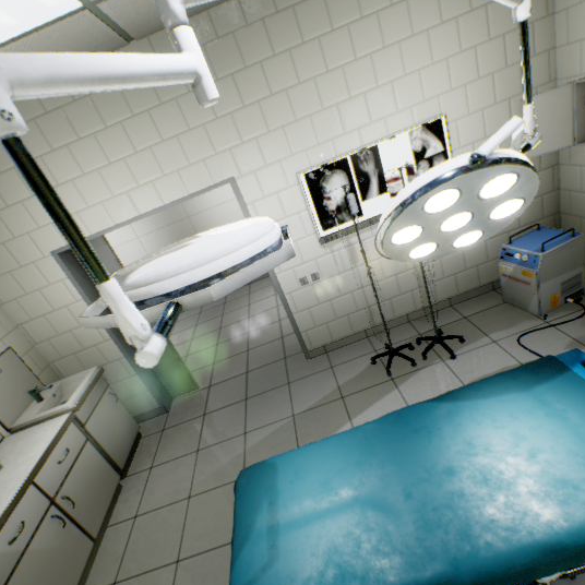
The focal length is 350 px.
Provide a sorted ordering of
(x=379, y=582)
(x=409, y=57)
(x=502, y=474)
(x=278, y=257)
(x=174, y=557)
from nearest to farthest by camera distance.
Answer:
(x=278, y=257)
(x=379, y=582)
(x=502, y=474)
(x=174, y=557)
(x=409, y=57)

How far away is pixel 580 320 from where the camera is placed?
3074 millimetres

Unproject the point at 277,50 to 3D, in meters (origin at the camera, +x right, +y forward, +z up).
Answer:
(-0.12, 2.88, 1.94)

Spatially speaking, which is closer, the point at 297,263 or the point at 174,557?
the point at 174,557

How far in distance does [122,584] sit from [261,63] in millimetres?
4092

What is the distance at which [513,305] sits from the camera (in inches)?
134

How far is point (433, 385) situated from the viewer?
3018 millimetres

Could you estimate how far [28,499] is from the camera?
236cm

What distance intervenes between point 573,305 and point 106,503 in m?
4.60

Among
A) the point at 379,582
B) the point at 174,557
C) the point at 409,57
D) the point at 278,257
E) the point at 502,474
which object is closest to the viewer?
the point at 278,257

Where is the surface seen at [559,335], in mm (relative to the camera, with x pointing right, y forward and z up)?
(2319, 3007, -377)

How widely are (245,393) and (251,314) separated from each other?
6.38 ft

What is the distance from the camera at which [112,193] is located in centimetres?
316

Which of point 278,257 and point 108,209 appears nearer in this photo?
point 278,257

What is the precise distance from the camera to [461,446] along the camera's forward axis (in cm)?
151

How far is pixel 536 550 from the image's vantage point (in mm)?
1111

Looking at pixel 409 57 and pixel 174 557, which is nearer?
pixel 174 557

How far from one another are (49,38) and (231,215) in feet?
14.1

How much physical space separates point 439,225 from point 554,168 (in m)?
3.02

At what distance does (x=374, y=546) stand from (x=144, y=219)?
6.30m

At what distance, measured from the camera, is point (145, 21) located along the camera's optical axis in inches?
98.2

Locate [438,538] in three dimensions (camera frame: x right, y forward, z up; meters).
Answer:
(0.53, 1.23, -0.89)

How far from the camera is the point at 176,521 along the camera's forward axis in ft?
9.02
